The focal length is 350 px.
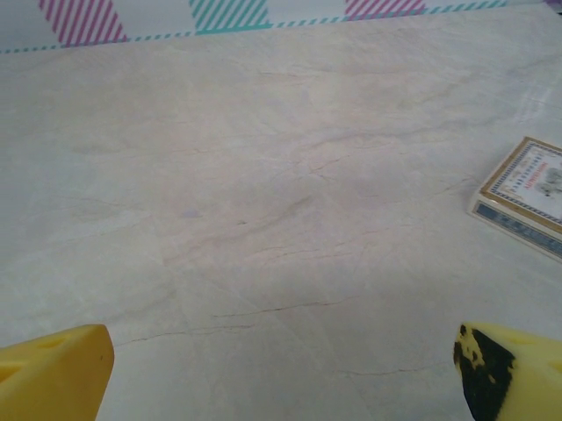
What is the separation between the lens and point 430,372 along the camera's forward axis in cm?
14.6

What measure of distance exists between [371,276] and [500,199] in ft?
0.257

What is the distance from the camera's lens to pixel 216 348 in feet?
0.532

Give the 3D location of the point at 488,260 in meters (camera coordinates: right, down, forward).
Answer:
(0.109, 0.025, 0.176)

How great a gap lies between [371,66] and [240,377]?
10.62 inches

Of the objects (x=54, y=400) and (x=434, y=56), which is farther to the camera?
(x=434, y=56)

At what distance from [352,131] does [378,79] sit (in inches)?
2.82

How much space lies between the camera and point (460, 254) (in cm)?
17.9

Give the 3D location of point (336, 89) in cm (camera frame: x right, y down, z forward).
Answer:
(5.0, -10.1, 28.5)

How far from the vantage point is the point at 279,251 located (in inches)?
7.58

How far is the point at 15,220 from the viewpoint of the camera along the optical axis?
229mm

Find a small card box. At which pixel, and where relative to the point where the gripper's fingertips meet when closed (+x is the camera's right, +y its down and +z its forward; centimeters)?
(527, 197), offset (12.8, -4.2, 8.4)

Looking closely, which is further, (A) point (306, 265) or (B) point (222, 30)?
(B) point (222, 30)

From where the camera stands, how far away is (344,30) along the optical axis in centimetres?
35.0

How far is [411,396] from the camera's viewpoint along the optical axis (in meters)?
0.141

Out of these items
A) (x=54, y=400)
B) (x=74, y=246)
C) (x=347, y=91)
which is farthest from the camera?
(x=347, y=91)

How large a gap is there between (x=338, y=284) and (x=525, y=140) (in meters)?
0.143

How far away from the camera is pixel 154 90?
1.031 ft
